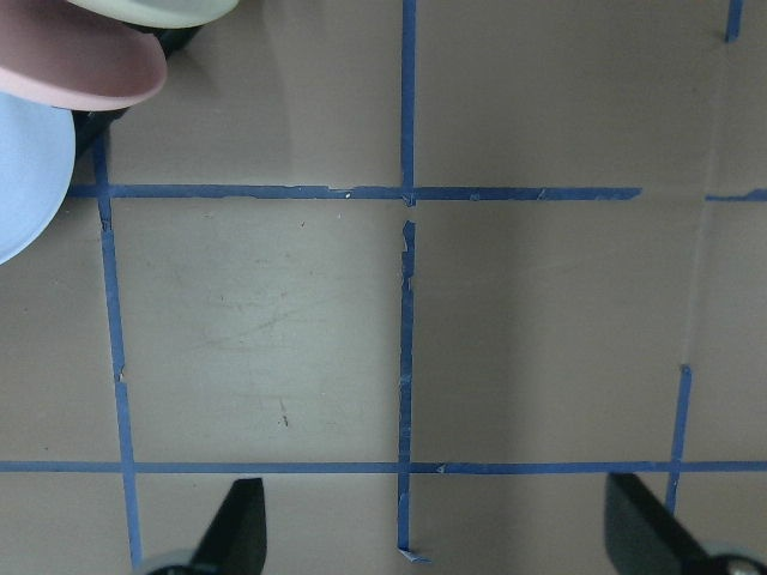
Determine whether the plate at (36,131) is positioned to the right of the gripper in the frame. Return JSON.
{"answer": false}
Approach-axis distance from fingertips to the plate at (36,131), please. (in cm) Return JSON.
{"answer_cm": 26}
